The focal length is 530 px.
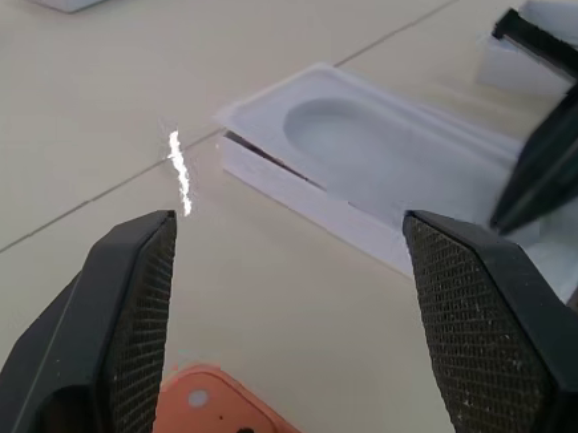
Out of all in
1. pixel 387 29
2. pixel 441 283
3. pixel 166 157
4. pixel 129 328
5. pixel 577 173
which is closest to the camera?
pixel 129 328

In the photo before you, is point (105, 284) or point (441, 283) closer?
point (105, 284)

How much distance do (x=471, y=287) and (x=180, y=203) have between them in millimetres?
194

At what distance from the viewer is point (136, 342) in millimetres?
70

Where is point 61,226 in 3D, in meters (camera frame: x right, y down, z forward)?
(-0.109, 0.005, 0.245)

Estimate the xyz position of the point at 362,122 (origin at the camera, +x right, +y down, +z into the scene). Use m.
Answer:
(0.041, -0.054, 0.302)

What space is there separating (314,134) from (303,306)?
0.118 metres

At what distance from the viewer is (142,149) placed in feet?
0.956

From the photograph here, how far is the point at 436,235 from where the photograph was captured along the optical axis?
93mm

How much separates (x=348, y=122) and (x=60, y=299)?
0.252 m

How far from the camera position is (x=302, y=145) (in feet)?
0.935

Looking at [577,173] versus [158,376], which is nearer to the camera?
[158,376]

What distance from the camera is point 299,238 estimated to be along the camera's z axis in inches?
9.37

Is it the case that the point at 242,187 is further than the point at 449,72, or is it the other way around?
the point at 449,72

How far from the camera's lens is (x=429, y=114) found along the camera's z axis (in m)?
0.286

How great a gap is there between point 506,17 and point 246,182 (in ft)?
0.484

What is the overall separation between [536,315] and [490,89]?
297 millimetres

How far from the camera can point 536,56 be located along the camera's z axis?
0.253 m

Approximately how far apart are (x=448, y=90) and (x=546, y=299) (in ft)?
0.936

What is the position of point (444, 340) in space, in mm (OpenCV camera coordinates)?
(25, 20, 88)

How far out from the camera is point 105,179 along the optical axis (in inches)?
10.65

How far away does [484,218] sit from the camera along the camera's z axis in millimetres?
238

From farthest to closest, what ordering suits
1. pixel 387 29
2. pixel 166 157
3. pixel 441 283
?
pixel 387 29 → pixel 166 157 → pixel 441 283
